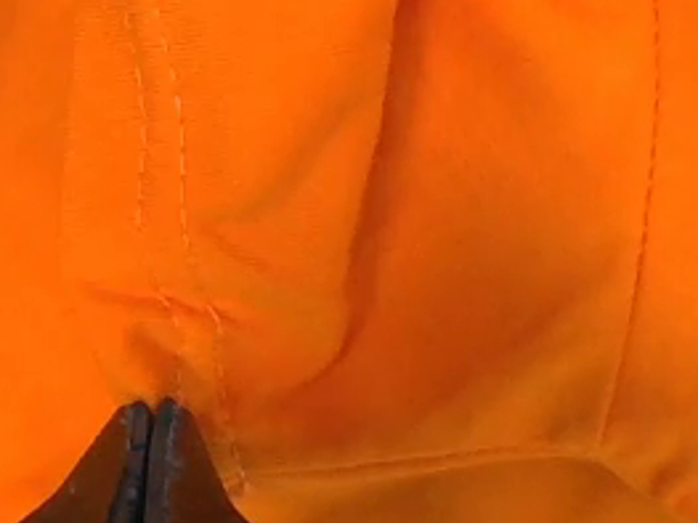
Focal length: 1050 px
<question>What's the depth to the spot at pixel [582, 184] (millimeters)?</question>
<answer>166 mm</answer>
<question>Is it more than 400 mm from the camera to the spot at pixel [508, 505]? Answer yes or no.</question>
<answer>No</answer>
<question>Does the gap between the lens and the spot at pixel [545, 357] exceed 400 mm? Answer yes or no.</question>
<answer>No</answer>
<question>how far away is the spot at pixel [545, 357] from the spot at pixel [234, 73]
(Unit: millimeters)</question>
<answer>68 mm</answer>
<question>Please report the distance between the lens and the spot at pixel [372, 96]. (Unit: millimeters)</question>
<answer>158 mm</answer>
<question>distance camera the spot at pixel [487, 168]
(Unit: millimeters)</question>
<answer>167 mm</answer>
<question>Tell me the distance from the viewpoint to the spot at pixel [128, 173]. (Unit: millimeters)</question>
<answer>152 mm</answer>
